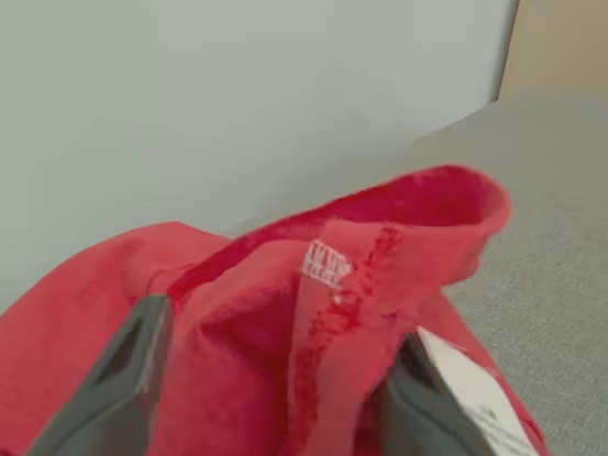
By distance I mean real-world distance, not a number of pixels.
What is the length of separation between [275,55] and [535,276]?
462mm

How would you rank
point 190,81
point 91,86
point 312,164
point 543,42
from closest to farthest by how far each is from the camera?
point 91,86, point 190,81, point 312,164, point 543,42

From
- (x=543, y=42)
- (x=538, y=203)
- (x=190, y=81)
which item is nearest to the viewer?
(x=538, y=203)

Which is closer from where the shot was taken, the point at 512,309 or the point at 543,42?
the point at 512,309

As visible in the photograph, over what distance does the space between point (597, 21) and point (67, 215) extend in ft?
2.906

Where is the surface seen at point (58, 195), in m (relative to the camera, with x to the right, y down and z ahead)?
(-0.255, -0.034, 0.548)

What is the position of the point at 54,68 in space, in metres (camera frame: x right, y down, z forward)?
(-0.233, -0.148, 0.501)

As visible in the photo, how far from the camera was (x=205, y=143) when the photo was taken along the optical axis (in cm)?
66.0

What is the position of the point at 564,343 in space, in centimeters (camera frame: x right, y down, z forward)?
(13.6, 6.1, 28.7)

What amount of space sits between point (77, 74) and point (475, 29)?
72.8 cm

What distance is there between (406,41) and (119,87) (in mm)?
488

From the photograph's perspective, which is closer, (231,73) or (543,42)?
(231,73)

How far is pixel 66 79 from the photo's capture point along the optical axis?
20.17 inches

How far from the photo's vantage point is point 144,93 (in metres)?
0.576

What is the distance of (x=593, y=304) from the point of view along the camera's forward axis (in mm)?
315

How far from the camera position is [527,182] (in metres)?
0.454

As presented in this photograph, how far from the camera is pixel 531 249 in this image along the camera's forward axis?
0.365 m

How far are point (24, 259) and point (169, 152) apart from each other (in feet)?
0.652

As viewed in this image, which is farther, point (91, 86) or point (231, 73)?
point (231, 73)

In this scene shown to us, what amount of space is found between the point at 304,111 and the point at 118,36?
291 millimetres

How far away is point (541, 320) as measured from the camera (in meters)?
0.303

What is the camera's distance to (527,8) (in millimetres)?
1027

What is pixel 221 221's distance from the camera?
723mm
